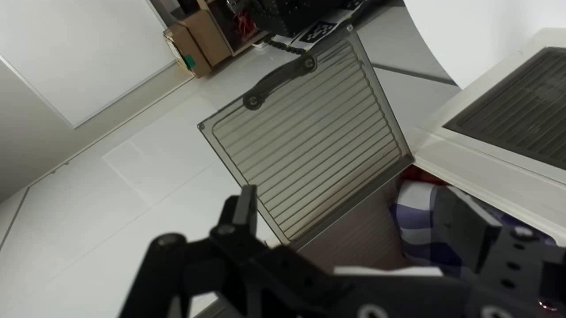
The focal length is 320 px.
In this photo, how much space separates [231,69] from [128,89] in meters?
0.951

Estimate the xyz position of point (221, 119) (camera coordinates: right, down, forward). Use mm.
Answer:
(-66, -44, 348)

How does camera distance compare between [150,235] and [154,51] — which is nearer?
[150,235]

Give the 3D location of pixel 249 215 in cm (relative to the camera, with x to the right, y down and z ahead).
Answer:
(-1.3, 2.2, 12.6)

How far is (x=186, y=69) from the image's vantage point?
102.65 inches

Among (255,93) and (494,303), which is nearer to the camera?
(494,303)

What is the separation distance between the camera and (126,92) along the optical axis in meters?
2.704

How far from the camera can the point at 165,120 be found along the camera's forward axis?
7.079 feet

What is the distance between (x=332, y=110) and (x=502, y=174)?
193 millimetres

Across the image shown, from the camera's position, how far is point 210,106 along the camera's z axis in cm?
206.8

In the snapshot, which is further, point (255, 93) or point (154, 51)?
point (154, 51)

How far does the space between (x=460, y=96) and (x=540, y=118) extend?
0.109m

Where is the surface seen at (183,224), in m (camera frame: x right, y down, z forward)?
(-0.346, 0.224, 1.123)

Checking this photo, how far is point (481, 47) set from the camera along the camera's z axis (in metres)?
0.631

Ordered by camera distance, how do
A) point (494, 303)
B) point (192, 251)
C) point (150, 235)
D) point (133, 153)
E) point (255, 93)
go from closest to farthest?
point (494, 303)
point (192, 251)
point (255, 93)
point (150, 235)
point (133, 153)

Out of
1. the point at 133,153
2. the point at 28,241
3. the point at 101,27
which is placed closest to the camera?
the point at 28,241

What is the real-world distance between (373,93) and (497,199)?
0.181 m

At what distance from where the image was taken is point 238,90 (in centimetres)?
202.9

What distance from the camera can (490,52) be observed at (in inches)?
24.43

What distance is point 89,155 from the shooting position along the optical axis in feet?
7.512

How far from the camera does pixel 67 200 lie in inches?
69.78

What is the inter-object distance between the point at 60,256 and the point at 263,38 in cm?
201.3

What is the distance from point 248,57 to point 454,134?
2.202m
